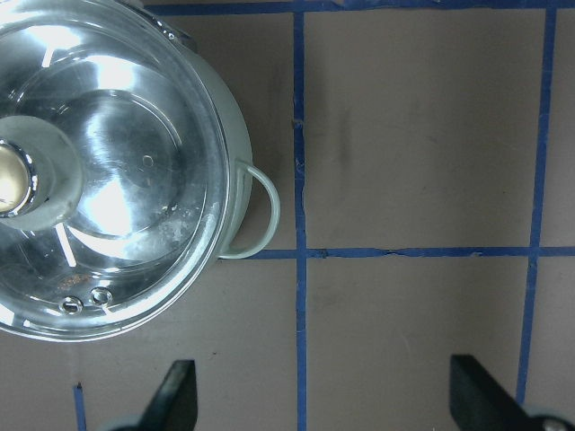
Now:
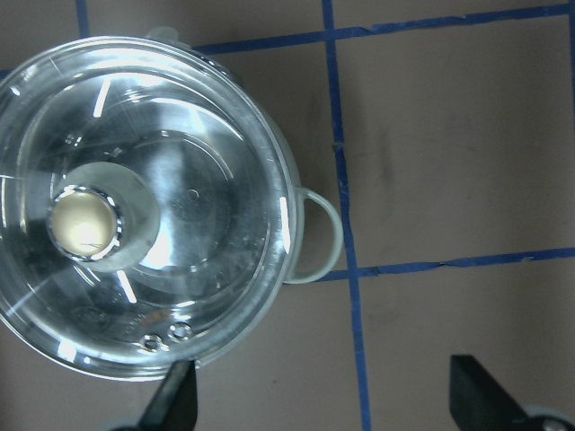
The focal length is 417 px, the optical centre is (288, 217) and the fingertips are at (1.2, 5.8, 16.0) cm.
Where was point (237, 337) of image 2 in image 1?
[162, 306]
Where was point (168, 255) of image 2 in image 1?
[109, 217]
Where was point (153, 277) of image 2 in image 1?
[91, 238]
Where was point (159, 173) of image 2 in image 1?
[107, 134]
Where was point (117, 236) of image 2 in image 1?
[31, 194]
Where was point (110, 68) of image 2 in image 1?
[49, 20]
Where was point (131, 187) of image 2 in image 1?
[54, 145]
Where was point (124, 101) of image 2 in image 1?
[71, 56]
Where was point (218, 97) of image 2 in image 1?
[160, 59]
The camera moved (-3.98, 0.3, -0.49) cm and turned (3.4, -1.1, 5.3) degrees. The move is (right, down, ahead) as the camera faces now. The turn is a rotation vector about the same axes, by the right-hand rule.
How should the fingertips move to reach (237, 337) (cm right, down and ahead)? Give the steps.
Same point in image 1: (162, 306)
Lens distortion: small
Corrected for the turn = (162, 306) rotated by (-3.4, 1.1, -5.3) degrees = (179, 343)
Shift in x = 179 − 237 = -58 px
Pixels from centre = 179 − 288 = -109 px
Depth = (focal length × move right − pixels from centre × move ahead) ÷ shift = (417 × (-3.98) − (-109) × (-0.49)) ÷ (-58) = (-1659.66 − 53.41) ÷ (-58) = -1713.07 ÷ (-58) = 29.5 cm
Right of the camera = (x − centre x) × depth ÷ focal length = (237 − 288) × 29.5 ÷ 417 = -3.6 cm
Down from the camera = (y − centre y) × depth ÷ focal length = (337 − 217) × 29.5 ÷ 417 = 8.5 cm
From the fingertips = (right, down, depth) − fingertips = (-3.6, 8.5, 29.5) − (1.2, 5.8, 16.0) = (-4.8, 2.7, 13.5) cm
Between the fingers? no
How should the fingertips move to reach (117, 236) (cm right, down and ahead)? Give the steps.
Same point in image 1: (31, 194)
Lens distortion: small
Corrected for the turn = (31, 194) rotated by (-3.4, 1.1, -5.3) degrees = (42, 242)
Shift in x = 42 − 117 = -75 px
Pixels from centre = 42 − 288 = -246 px
Depth = (focal length × move right − pixels from centre × move ahead) ÷ shift = (417 × (-3.98) − (-246) × (-0.49)) ÷ (-75) = (-1659.66 − 120.54) ÷ (-75) = -1780.2 ÷ (-75) = 23.7 cm
Right of the camera = (x − centre x) × depth ÷ focal length = (117 − 288) × 23.7 ÷ 417 = -9.7 cm
Down from the camera = (y − centre y) × depth ÷ focal length = (236 − 217) × 23.7 ÷ 417 = 1.1 cm
From the fingertips = (right, down, depth) − fingertips = (-9.7, 1.1, 23.7) − (1.2, 5.8, 16.0) = (-10.9, -4.7, 7.7) cm
Between the fingers? no
